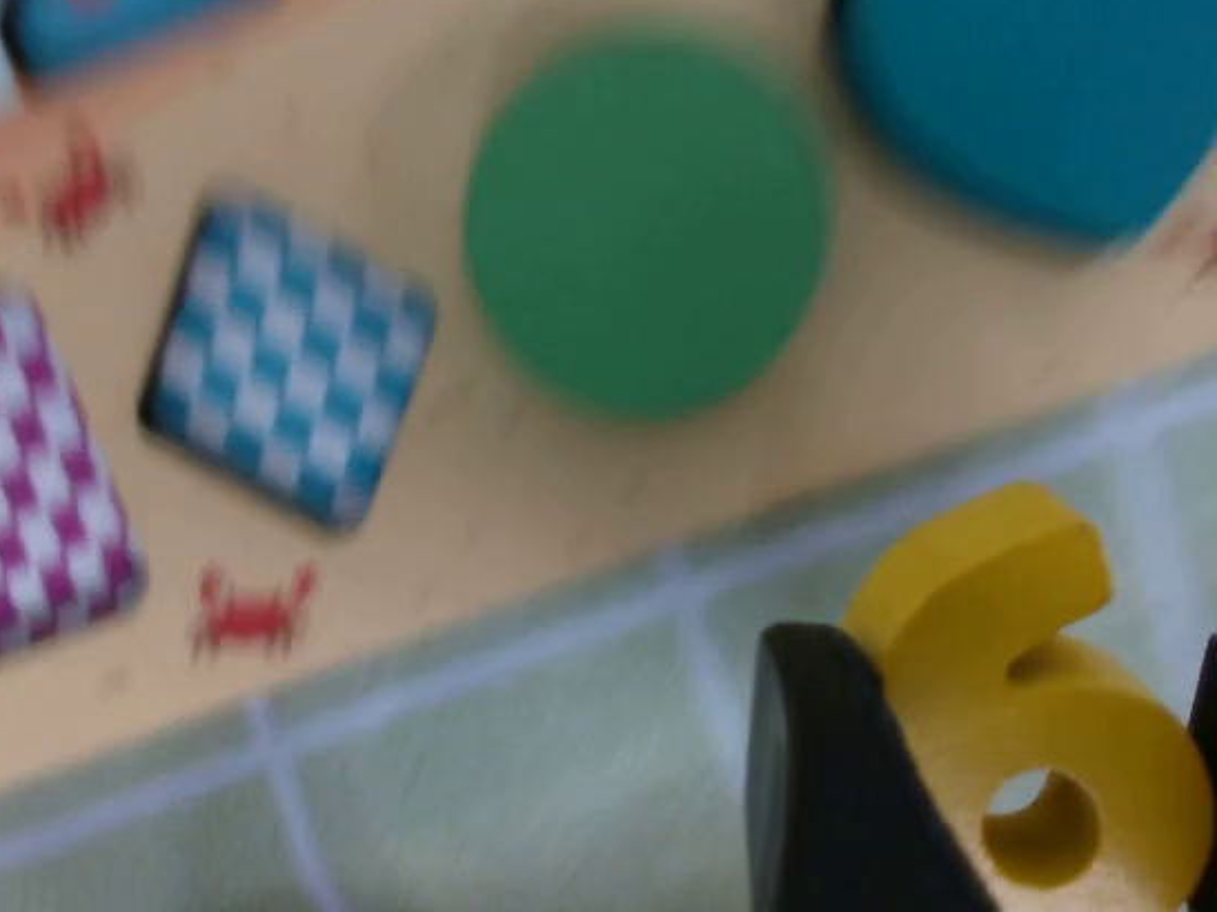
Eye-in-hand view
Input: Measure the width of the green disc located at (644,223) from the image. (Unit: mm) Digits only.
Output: 33
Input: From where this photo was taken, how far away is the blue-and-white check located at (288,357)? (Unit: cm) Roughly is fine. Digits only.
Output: 13
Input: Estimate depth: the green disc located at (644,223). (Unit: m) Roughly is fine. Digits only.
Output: 0.12
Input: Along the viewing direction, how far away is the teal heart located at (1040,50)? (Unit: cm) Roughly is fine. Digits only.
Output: 12
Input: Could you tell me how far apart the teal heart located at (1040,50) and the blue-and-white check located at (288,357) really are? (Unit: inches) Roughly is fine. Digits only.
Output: 3
